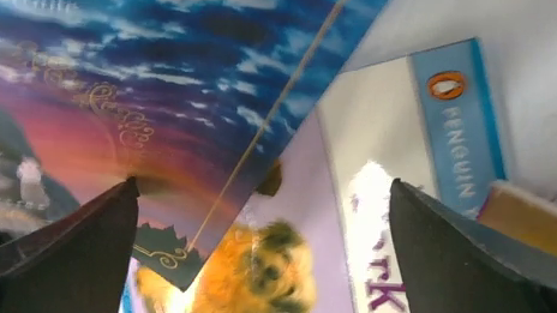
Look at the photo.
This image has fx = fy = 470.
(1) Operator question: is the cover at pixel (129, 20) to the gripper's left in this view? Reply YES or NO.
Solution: YES
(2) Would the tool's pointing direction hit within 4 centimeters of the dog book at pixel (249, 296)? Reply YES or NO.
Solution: NO
